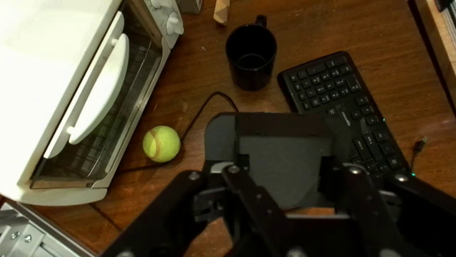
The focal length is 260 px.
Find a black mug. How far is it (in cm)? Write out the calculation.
Pixel: (251, 53)
Edges: (245, 25), (261, 88)
Size in pixels = √((261 - 245)² + (88 - 25)²) = 65 px
True size ≈ 11.4 cm
Distance from the camera = focal length · true size / size in pixels = 260 · 11.4 / 65 = 45.6 cm
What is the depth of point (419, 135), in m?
0.456
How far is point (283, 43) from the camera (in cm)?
51.4
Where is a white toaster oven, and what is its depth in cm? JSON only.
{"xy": [53, 71], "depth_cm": 31.3}
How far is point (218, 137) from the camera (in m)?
0.160
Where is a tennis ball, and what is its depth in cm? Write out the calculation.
Pixel: (161, 144)
Edges: (142, 144), (180, 144)
Size in pixels = 180 - 142 = 38 px
True size ≈ 6.3 cm
Distance from the camera = focal length · true size / size in pixels = 260 · 6.3 / 38 = 43.1 cm
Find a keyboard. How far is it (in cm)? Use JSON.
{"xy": [320, 82], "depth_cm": 46.9}
